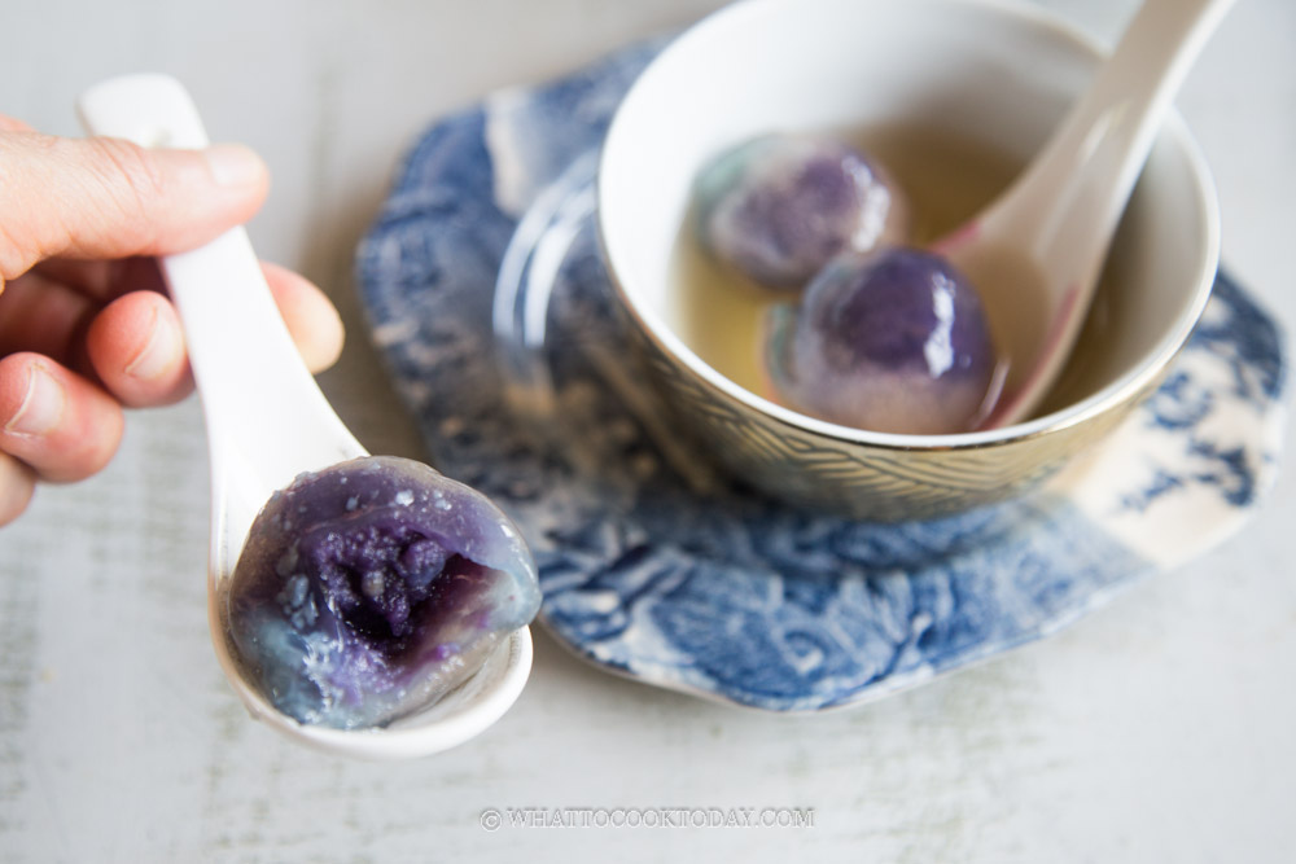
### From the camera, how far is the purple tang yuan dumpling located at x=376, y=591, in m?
0.206 meters.

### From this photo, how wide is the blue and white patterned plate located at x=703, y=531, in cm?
15.3 centimeters.

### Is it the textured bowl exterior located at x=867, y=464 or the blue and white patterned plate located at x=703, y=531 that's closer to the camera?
The textured bowl exterior.

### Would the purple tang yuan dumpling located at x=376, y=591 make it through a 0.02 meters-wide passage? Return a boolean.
False

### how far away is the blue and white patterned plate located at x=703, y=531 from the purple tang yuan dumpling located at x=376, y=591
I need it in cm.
7.9 centimeters.

